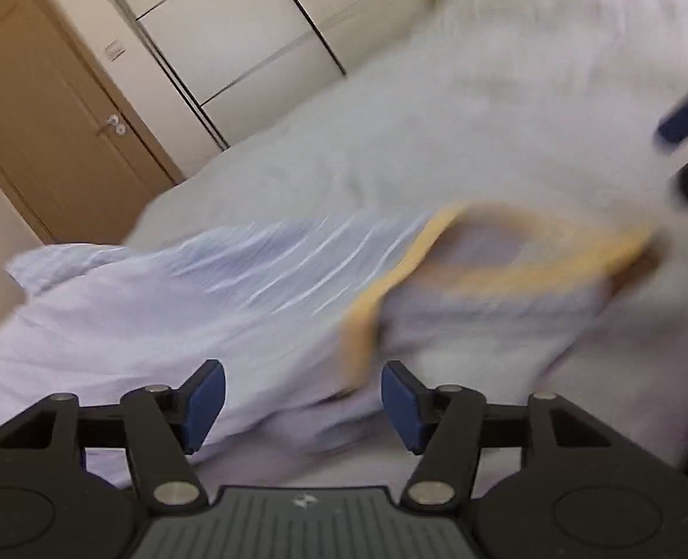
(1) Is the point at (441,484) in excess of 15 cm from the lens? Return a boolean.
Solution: false
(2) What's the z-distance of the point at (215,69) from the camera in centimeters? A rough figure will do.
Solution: 189 cm
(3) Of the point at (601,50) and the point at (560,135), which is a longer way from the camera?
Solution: the point at (601,50)
